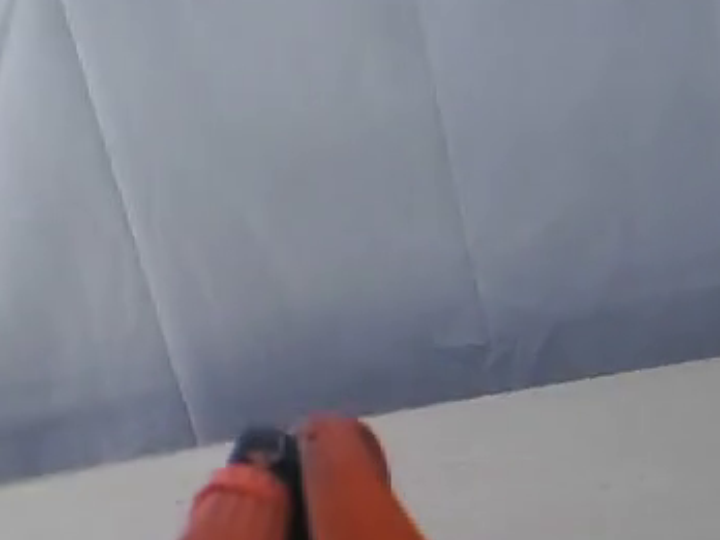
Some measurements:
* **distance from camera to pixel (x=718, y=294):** 76.3 cm.
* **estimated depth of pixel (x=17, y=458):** 83.1 cm.
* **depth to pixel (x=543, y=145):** 73.0 cm.
